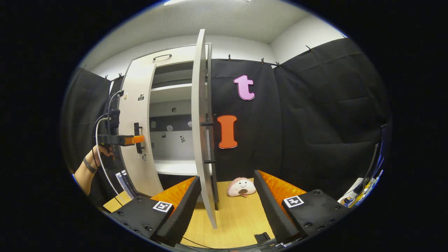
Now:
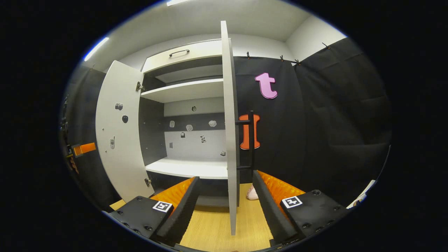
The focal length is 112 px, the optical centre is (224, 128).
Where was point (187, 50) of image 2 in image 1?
[169, 54]
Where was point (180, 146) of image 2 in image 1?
[161, 145]
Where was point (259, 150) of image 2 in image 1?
[237, 149]
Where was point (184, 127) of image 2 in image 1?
[165, 128]
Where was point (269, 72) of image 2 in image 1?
[248, 75]
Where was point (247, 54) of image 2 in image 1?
[228, 57]
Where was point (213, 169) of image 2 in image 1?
[191, 167]
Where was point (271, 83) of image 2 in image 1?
[249, 85]
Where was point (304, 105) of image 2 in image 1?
[281, 106]
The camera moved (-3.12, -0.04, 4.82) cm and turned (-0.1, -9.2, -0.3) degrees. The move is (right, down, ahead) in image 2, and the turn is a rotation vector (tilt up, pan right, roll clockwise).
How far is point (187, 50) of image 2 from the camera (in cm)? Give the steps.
Match in image 1: (169, 54)
Lens distortion: too large to triangulate
Estimated depth ≈ 42.0 cm
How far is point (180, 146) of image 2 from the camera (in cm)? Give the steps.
Match in image 1: (161, 145)
Lens distortion: too large to triangulate
Estimated depth ≈ 76.8 cm
